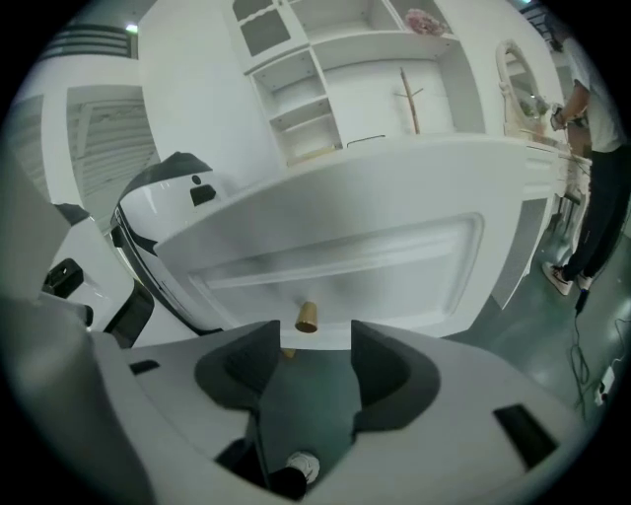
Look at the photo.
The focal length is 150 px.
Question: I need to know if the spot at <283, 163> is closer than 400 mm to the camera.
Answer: No

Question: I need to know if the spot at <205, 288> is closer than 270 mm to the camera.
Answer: Yes

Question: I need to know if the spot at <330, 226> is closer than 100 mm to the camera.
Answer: Yes

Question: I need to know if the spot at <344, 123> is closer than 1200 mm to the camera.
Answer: Yes

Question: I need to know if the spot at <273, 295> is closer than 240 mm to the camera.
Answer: Yes

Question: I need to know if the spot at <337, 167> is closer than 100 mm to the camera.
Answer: Yes

